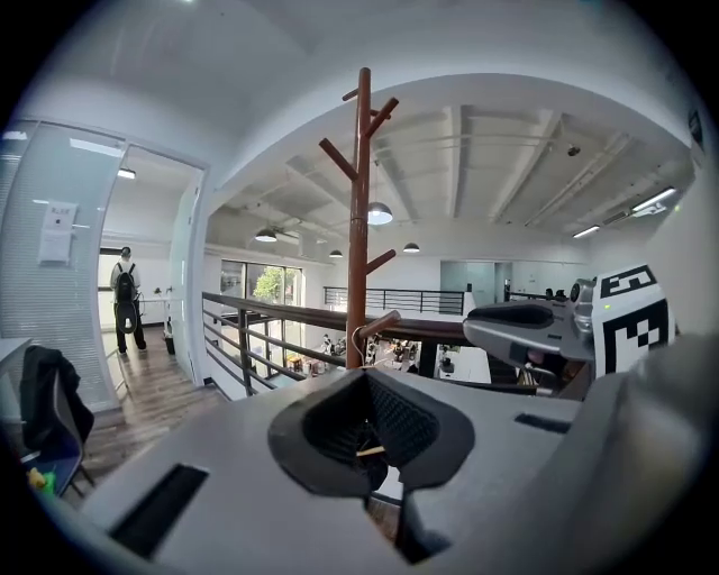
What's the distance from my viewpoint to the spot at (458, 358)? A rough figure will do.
4.0 metres.
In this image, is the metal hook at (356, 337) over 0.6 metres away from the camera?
No.
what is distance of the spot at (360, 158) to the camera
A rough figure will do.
0.3 metres.
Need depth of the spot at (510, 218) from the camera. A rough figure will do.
4.1 metres.
